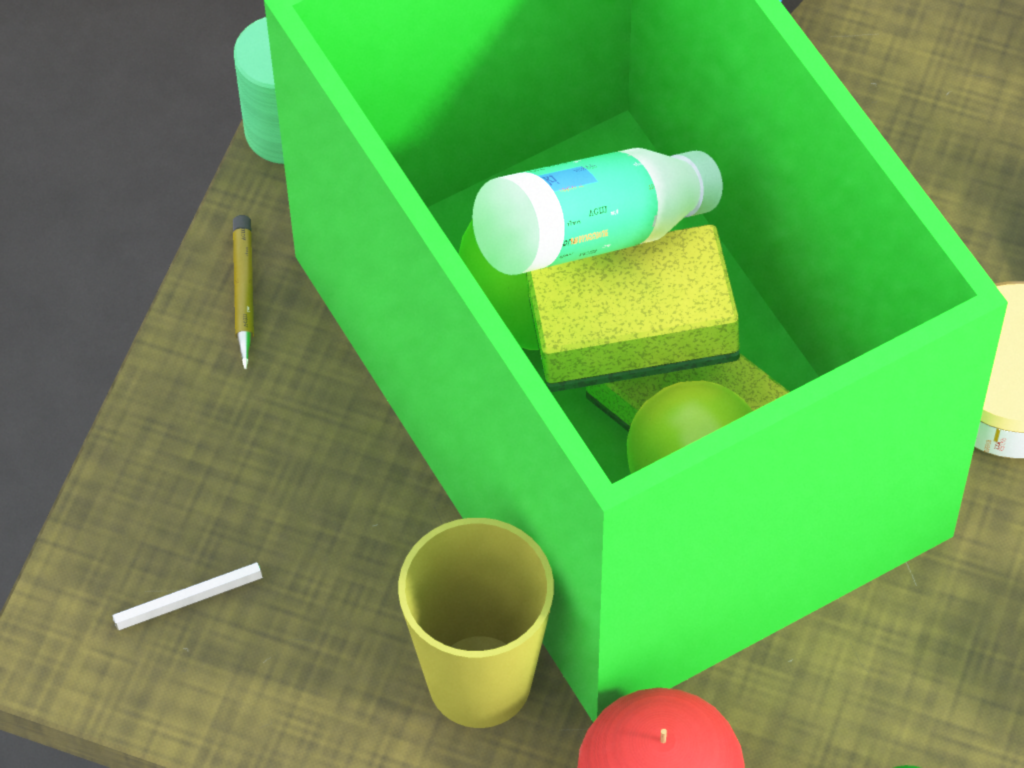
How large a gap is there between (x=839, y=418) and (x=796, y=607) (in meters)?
0.177

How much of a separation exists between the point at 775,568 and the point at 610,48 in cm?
30.3

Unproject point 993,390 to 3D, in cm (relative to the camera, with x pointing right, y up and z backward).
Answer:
(23.3, -0.3, -161.0)

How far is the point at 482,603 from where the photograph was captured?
1558 mm

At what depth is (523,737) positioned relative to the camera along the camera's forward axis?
1561 millimetres

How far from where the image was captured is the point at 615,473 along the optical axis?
1626 mm

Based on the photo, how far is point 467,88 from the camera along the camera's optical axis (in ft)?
5.356

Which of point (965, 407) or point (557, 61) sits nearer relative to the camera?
point (965, 407)

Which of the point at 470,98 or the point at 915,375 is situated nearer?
the point at 915,375

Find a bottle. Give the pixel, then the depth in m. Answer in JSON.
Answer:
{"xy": [590, 206], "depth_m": 1.512}

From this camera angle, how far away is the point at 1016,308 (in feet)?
5.357

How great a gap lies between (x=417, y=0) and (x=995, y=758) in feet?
1.455

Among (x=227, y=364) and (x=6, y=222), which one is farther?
(x=6, y=222)

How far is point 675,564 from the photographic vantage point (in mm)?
1456

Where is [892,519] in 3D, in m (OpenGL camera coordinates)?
(0.177, -0.063, -1.550)

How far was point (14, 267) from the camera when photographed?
269.7 cm

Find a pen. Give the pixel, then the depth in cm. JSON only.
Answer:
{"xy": [243, 284], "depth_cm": 167.4}

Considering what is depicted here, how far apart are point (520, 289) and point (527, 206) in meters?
0.112

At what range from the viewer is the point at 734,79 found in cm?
156.8
